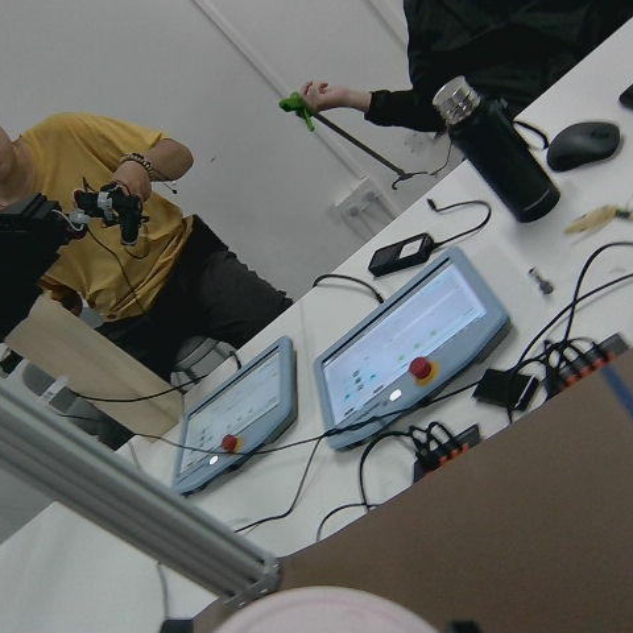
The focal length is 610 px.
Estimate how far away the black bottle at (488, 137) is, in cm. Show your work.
Real span ≈ 23.1 cm
Edges: (445, 85), (548, 210)
Span in the image = √((548 − 445)² + (210 − 85)²) = 162 px
Distance = focal length × real span / span in the image = 610 × 23.1 / 162 = 87.0 cm
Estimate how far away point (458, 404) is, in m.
0.756
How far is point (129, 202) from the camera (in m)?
1.206
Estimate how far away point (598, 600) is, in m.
0.408
